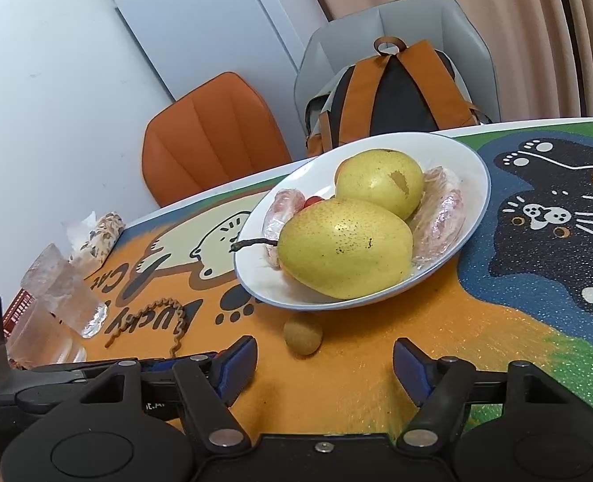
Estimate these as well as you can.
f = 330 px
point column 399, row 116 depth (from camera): 56.4 cm
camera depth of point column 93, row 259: 57.2 cm
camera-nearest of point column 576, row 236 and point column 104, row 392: point column 104, row 392
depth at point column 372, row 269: 17.8 cm
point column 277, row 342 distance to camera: 23.5 cm
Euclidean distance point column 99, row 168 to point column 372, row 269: 101.7 cm
